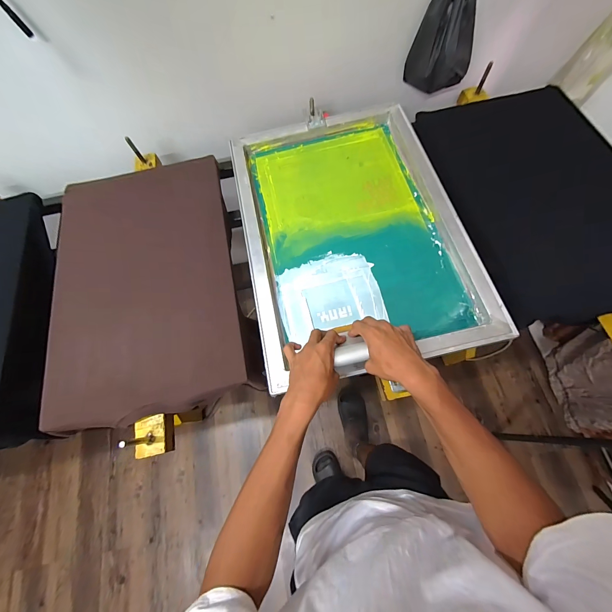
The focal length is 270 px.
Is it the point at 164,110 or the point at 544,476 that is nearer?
the point at 164,110

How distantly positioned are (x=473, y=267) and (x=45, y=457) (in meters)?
1.92

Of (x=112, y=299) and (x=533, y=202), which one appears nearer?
(x=112, y=299)

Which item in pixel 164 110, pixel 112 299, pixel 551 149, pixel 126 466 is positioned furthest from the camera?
pixel 126 466

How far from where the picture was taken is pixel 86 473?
1.25 m

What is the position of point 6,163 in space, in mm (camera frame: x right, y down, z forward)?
(-1137, -539, 1039)

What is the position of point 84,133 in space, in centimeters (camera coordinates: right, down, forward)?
(-101.3, -78.9, 125.3)

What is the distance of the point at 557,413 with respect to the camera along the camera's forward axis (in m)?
1.24

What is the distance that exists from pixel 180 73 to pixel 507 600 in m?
1.20

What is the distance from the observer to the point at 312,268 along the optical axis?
1.994 ft

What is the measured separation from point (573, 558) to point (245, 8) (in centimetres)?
122.4

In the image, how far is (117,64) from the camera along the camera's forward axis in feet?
2.31

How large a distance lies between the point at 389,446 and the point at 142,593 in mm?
1203

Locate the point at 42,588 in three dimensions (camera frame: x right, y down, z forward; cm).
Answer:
(-108.0, 115.6, 112.0)

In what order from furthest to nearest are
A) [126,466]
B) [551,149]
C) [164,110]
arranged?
[126,466] > [164,110] > [551,149]

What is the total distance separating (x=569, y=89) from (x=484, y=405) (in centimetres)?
123.9

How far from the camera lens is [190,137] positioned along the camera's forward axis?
898 mm

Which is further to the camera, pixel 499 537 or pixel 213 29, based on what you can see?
pixel 213 29

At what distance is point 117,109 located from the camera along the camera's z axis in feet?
2.46

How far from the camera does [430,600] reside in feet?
0.85

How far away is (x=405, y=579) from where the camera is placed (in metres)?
0.28

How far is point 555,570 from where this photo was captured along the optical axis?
244 mm

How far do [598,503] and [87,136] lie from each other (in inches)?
106.64
